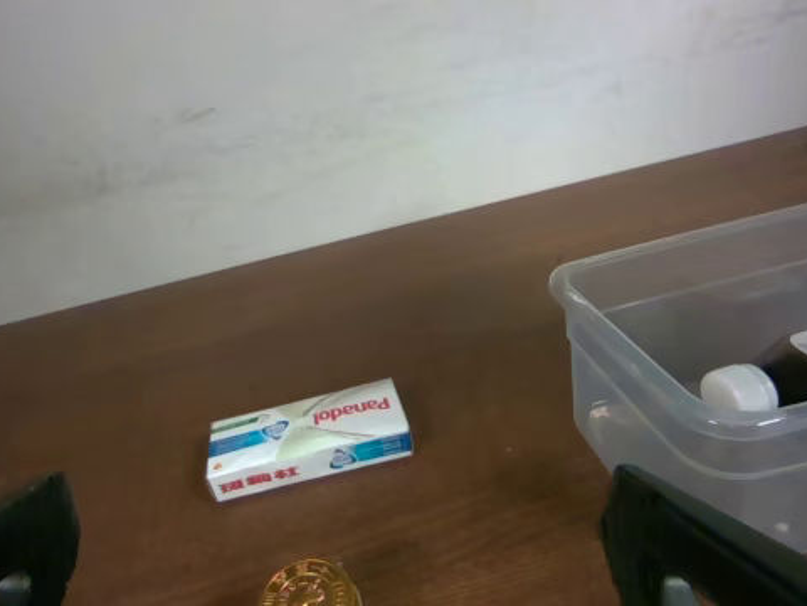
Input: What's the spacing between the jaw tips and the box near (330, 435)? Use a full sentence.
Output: From the end effector fingertips to the box near (330, 435) it is 23.5 cm.
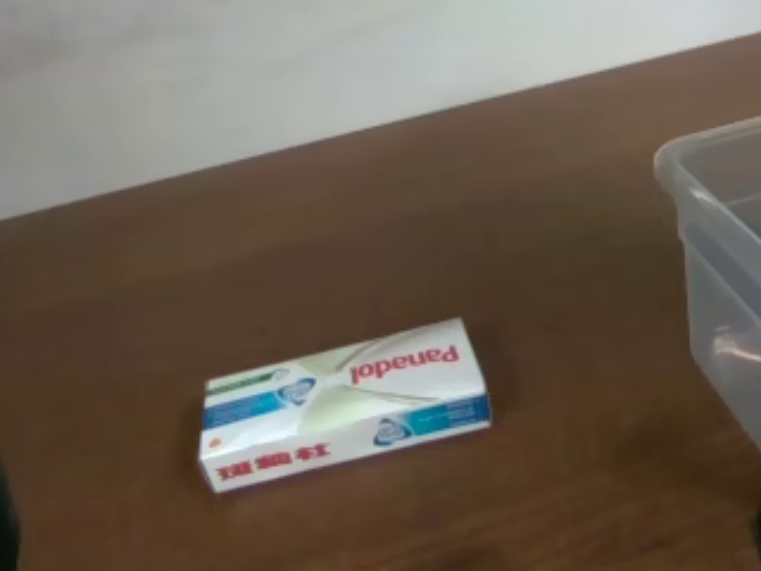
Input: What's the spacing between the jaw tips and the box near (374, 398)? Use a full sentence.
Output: From the end effector fingertips to the box near (374, 398) it is 23.5 cm.
